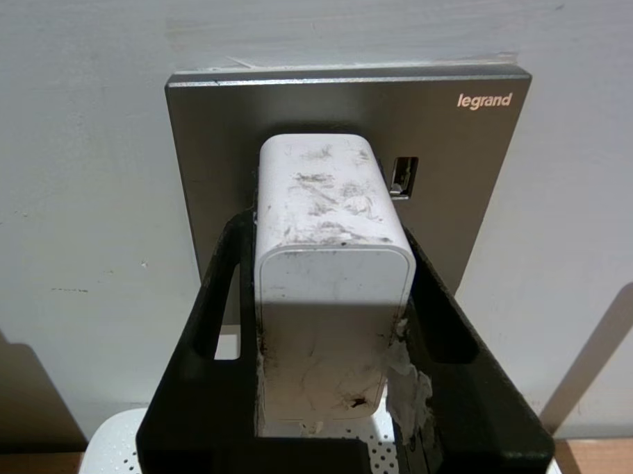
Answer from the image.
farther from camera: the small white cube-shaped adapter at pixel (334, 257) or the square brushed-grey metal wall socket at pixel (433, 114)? the square brushed-grey metal wall socket
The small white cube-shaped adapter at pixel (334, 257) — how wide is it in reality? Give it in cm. 3.2 cm
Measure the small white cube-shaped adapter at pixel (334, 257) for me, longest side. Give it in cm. 7.4 cm
